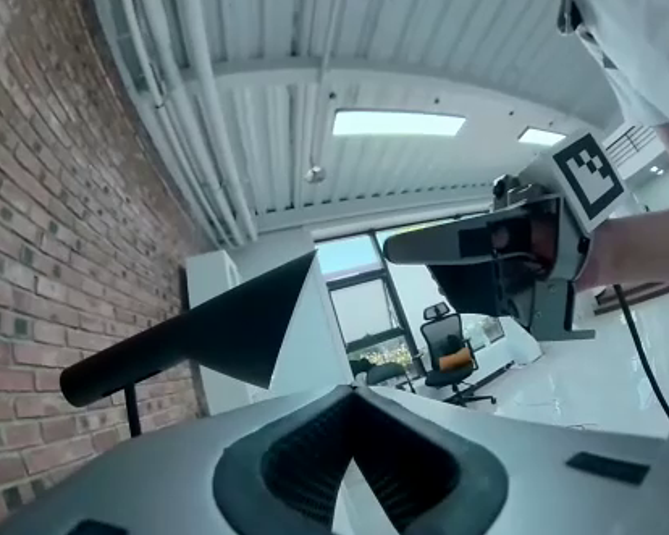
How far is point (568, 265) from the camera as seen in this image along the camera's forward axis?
12.4 cm

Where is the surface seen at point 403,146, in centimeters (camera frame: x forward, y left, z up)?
(232.0, -70.2, 126.3)

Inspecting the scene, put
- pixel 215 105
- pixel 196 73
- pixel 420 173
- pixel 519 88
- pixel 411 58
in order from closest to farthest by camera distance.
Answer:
pixel 196 73 → pixel 215 105 → pixel 411 58 → pixel 519 88 → pixel 420 173

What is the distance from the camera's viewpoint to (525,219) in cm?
13.7

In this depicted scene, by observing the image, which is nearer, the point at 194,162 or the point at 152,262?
the point at 152,262

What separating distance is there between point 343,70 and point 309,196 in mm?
1498

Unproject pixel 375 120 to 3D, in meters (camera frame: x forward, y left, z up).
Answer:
(1.591, -0.288, 1.065)

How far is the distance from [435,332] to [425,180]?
76.91 inches

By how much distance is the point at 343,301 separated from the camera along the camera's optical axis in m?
2.862

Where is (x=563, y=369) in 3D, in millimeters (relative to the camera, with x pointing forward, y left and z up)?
(2038, -2625, -1189)

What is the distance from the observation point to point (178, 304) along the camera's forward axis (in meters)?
1.314

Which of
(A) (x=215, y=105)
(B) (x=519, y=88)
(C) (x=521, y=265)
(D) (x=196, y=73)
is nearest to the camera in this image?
(C) (x=521, y=265)

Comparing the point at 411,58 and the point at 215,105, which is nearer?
the point at 215,105

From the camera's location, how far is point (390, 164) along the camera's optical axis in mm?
2541

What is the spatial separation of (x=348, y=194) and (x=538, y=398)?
307.7cm

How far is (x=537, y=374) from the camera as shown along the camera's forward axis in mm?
2304

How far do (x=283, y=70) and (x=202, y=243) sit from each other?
1527 millimetres

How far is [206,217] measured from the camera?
6.620 ft

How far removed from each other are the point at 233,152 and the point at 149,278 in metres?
1.300

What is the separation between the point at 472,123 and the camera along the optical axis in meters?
2.182

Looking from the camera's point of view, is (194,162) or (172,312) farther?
(194,162)

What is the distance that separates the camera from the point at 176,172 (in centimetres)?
147.3

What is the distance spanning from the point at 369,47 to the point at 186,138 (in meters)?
1.361
